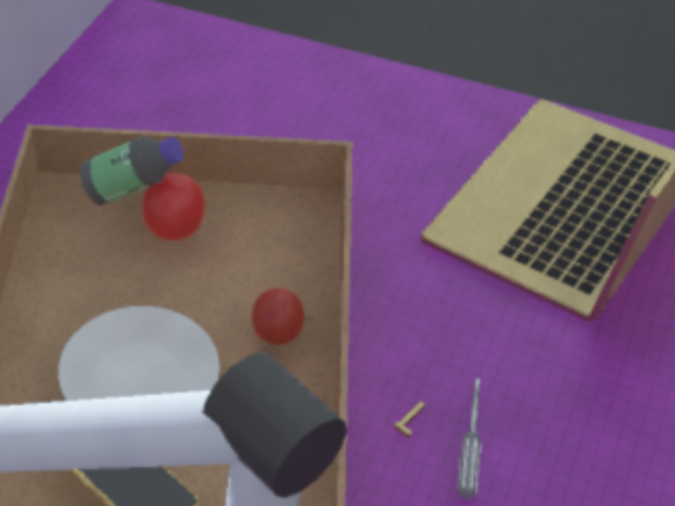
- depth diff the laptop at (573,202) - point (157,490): 0.35 m
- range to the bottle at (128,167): 1.34 m
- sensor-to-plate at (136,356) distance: 1.28 m
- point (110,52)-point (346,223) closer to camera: point (346,223)
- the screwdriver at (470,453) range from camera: 1.22 m
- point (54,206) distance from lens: 1.44 m
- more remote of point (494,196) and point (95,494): point (494,196)
